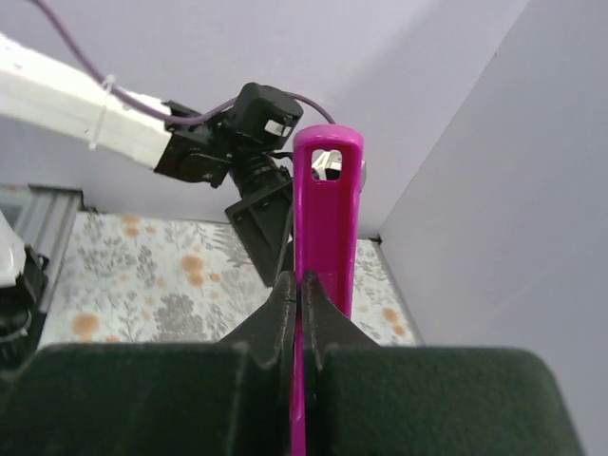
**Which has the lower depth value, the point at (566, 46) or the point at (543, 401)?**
The closer one is the point at (543, 401).

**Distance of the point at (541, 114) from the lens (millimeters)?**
It's about 651 mm away.

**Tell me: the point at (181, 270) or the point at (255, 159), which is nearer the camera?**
That's the point at (255, 159).

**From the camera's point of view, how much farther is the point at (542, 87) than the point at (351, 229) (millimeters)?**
It's 524 mm deeper.

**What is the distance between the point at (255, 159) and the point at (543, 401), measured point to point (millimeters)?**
Somewhere around 405 mm.

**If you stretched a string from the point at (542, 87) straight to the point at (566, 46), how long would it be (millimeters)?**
About 69 mm.

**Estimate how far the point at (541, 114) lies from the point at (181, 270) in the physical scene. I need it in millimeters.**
Estimated: 725 mm.

